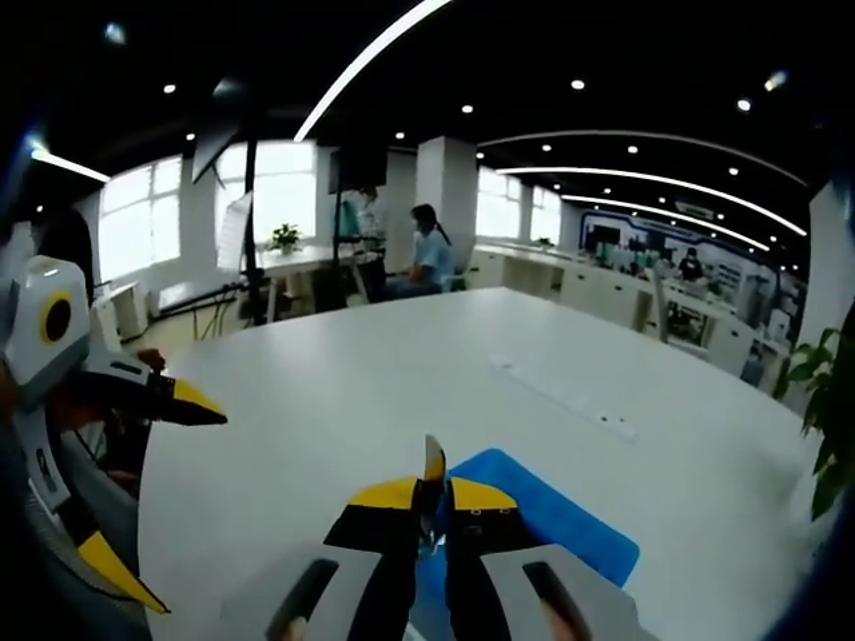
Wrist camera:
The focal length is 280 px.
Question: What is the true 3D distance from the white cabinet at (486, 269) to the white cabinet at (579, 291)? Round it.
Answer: 119 cm

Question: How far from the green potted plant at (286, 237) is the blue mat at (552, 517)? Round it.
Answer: 339 cm

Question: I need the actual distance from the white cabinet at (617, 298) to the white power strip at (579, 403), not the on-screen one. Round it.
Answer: 222 cm

